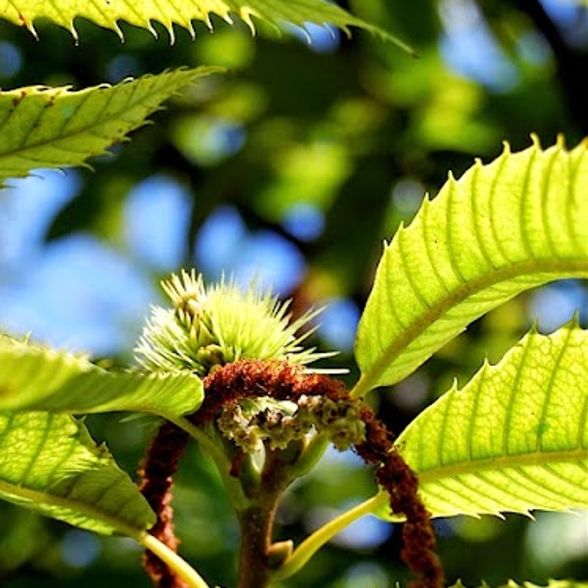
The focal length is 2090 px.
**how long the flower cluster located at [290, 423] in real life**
0.9 inches

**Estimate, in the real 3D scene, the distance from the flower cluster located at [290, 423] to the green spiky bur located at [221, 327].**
1.6 inches

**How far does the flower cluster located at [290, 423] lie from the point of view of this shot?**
13.0 inches

